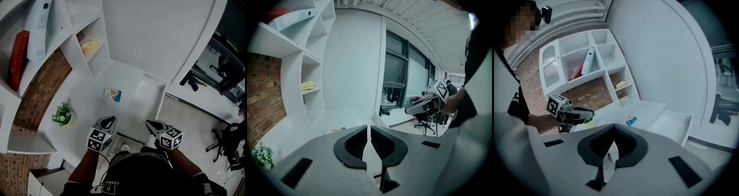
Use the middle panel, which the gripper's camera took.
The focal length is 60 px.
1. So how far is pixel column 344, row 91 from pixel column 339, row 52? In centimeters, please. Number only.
60.9
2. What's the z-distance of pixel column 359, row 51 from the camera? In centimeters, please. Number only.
75.7
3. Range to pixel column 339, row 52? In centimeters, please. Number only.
68.0
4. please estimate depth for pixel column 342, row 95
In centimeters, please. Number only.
85.4
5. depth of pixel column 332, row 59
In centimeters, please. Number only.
68.0
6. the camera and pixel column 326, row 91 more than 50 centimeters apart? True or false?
True.
